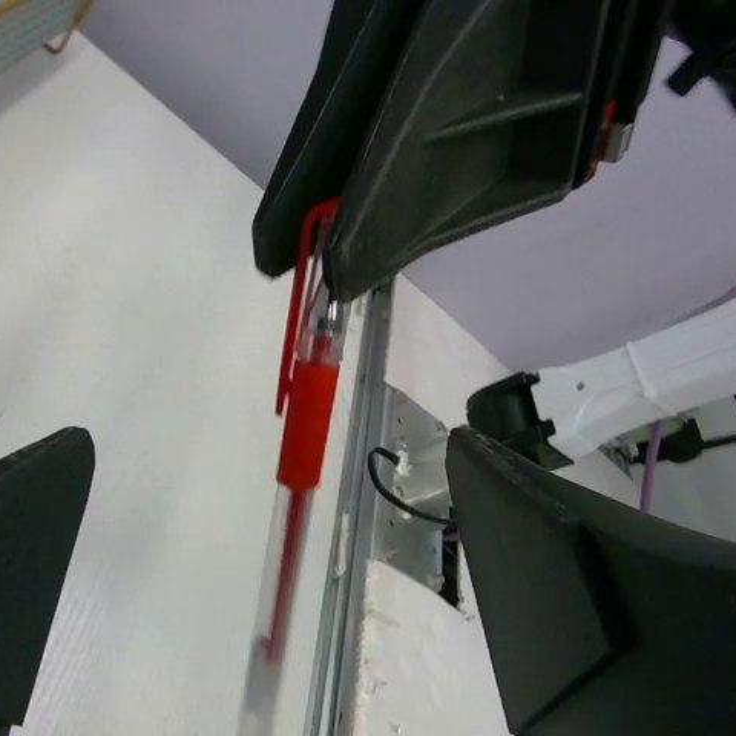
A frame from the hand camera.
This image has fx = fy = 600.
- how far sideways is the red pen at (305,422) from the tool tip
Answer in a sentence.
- The horizontal offset in the image from the tool tip to the red pen at (305,422) is 0.9 centimeters to the right.
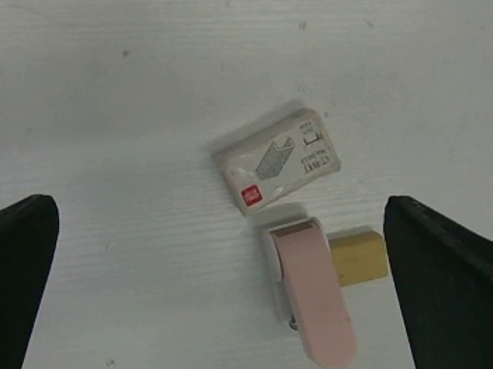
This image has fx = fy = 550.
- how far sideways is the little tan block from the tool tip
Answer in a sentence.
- The horizontal offset in the image from the tool tip to the little tan block is 6.7 centimeters to the right.
